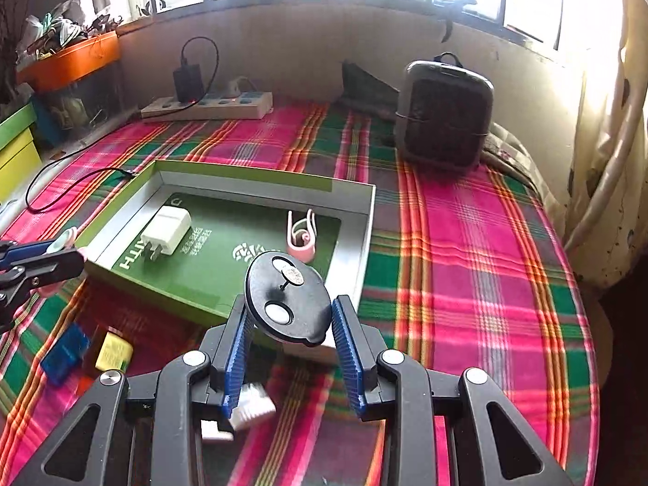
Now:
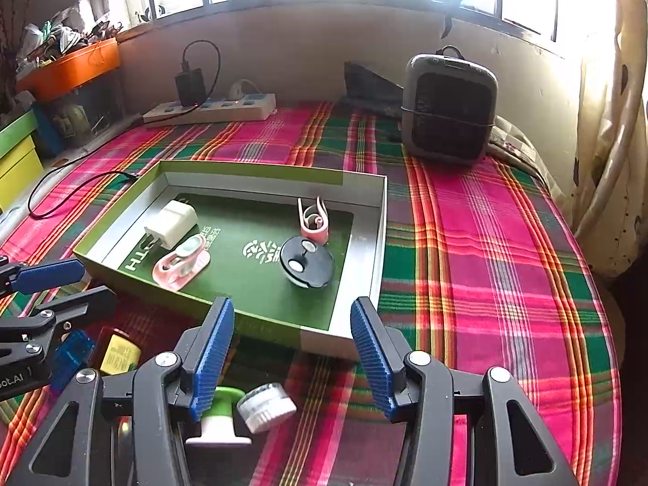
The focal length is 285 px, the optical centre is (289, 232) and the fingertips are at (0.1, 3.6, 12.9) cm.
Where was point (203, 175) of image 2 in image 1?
[197, 176]
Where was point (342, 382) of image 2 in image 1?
[321, 384]
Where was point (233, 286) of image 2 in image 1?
[222, 287]
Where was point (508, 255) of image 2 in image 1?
[493, 267]
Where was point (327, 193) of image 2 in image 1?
[317, 198]
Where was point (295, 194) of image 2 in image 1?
[285, 199]
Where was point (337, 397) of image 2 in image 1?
[315, 398]
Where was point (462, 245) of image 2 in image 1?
[447, 255]
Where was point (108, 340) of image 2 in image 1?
[103, 337]
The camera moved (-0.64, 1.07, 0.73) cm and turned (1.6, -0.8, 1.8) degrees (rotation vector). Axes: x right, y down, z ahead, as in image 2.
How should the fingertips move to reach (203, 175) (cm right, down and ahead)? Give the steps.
Same point in image 1: (197, 176)
Lens distortion: small
With the camera's turn undone = (197, 176) rotated by (-1.6, 0.8, -1.8) degrees = (200, 187)
Shift in y = 187 - 175 = 12 px
Pixels from centre = 187 - 232 = -45 px
Depth = (focal length * move down - pixels from centre * move ahead) / shift = (285 * 1.07 - (-45) * 0.73) / 12 = (304.95 - (-32.85)) / 12 = 337.8 / 12 = 28.2 cm
Right of the camera ≈ -9.0 cm
Down from the camera ≈ -5.9 cm
Offset = (right, down, depth) - fingertips = (-9.0, -5.9, 28.2) - (0.1, 3.6, 12.9) = (-9.1, -9.5, 15.3) cm
Is that point where the fingertips would close? no
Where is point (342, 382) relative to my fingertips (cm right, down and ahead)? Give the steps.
Same point in image 1: (321, 384)
Lens distortion: too large to triangulate
Estimated depth ≈ 15.1 cm
Right of the camera ≈ 3.2 cm
Down from the camera ≈ 8.9 cm
Offset = (right, down, depth) - fingertips = (3.2, 8.9, 15.1) - (0.1, 3.6, 12.9) = (3.1, 5.3, 2.2) cm
Is that point where the fingertips would close? no
